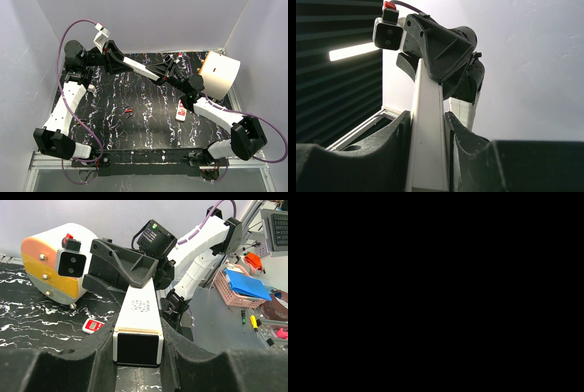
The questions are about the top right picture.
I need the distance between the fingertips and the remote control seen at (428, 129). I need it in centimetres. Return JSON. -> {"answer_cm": 2.0}
